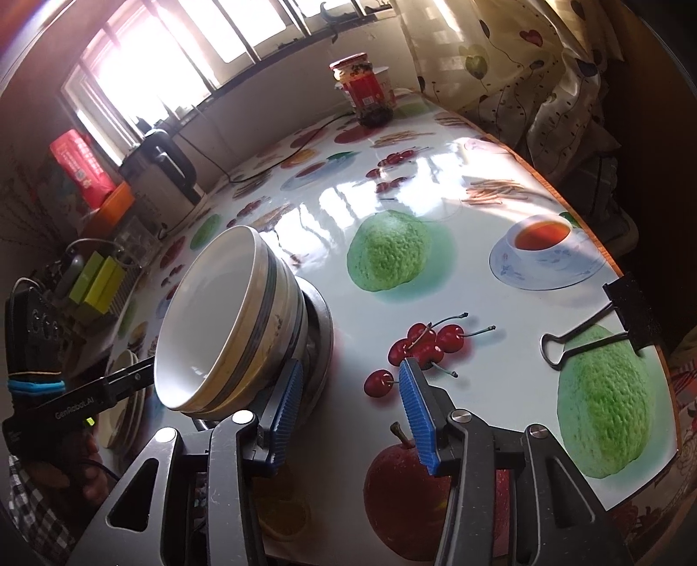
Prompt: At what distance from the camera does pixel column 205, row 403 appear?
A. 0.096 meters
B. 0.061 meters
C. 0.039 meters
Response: A. 0.096 meters

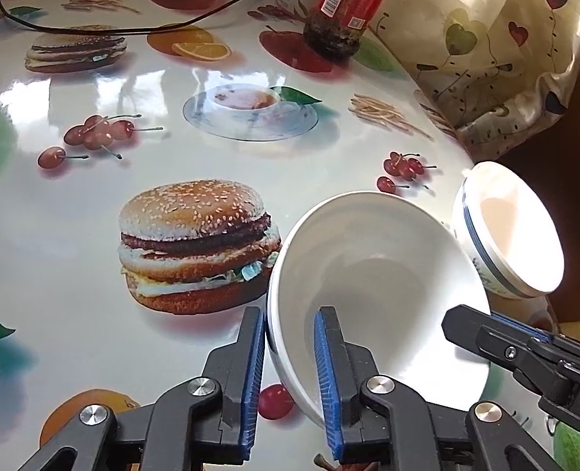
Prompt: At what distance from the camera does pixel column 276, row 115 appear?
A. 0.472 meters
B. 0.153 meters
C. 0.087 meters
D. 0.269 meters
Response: D. 0.269 meters

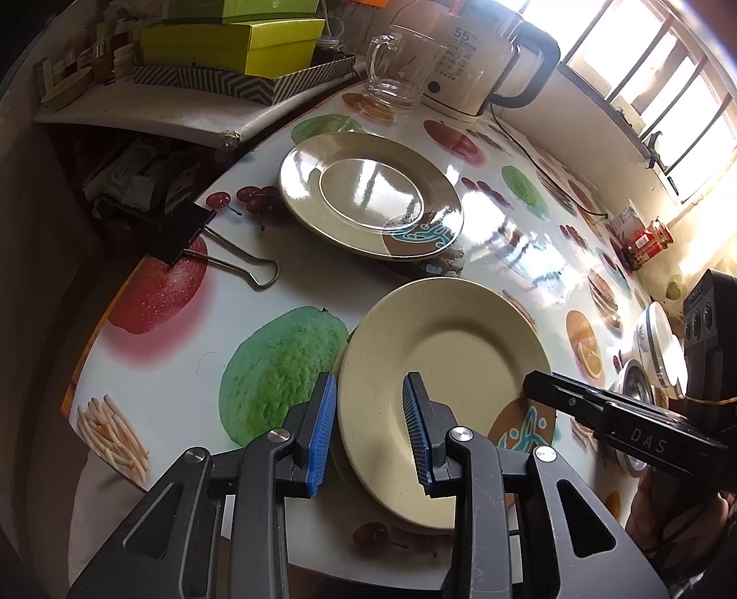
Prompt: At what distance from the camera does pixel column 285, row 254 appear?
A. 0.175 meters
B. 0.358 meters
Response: A. 0.175 meters

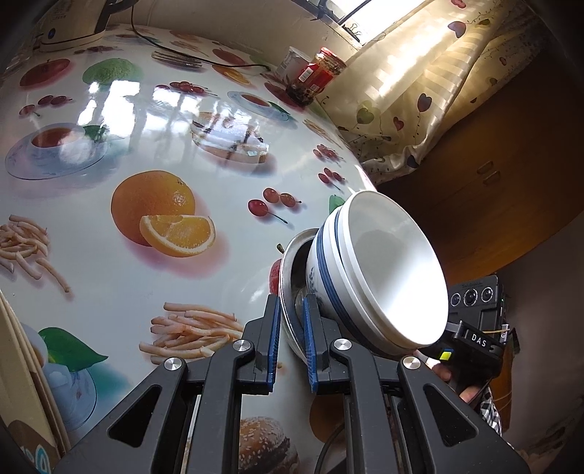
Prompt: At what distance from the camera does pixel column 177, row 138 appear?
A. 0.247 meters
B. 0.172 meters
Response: B. 0.172 meters

